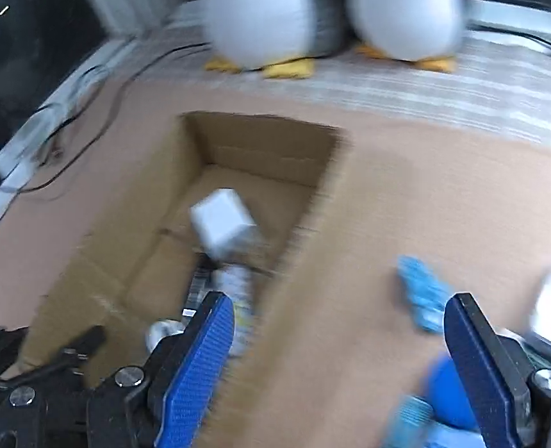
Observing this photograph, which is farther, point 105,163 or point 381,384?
point 105,163

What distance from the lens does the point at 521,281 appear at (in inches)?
8.57

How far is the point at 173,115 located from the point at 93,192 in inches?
5.19

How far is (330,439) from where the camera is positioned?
0.211 m

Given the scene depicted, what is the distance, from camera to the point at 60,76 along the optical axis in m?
0.605

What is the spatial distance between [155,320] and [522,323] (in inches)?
10.25

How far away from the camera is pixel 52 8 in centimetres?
53.8

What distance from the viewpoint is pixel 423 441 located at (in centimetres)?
18.8

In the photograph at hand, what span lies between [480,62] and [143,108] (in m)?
0.414

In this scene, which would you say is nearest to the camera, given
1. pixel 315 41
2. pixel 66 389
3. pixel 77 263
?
pixel 66 389

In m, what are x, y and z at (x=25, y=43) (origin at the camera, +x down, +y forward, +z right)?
(-0.288, 0.523, -0.440)

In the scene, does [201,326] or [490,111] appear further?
[490,111]

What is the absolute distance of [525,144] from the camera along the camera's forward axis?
0.268 metres

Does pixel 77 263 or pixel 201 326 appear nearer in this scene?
pixel 201 326

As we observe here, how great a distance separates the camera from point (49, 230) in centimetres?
42.2

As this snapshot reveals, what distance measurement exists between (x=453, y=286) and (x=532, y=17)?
0.332m

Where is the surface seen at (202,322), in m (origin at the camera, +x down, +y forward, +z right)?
(0.026, 0.101, -0.020)

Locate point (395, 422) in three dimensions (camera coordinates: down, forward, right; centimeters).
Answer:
(10.6, 18.3, 5.9)

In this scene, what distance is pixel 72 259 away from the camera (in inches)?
11.04

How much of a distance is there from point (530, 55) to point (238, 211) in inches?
13.17

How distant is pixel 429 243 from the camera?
0.842ft

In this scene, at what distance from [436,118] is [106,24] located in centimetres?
63.1

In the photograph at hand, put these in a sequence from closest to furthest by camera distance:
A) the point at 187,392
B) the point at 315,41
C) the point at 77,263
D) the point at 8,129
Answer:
1. the point at 187,392
2. the point at 77,263
3. the point at 315,41
4. the point at 8,129
